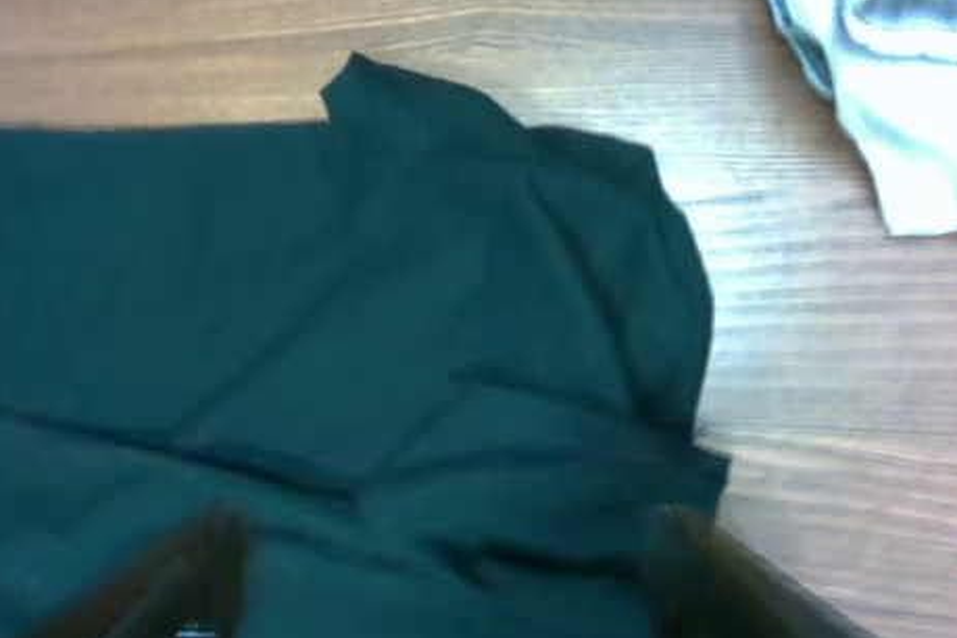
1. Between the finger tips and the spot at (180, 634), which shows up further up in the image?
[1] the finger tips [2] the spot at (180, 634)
1
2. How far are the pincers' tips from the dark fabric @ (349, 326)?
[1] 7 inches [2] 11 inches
2
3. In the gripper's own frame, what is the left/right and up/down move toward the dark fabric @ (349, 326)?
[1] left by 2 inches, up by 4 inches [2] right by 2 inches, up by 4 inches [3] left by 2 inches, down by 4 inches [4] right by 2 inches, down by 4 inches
3
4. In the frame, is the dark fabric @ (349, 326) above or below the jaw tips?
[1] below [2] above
2
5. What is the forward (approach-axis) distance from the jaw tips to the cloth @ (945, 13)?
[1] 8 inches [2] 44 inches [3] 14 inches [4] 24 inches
1
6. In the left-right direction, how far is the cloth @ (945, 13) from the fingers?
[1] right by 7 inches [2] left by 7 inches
1
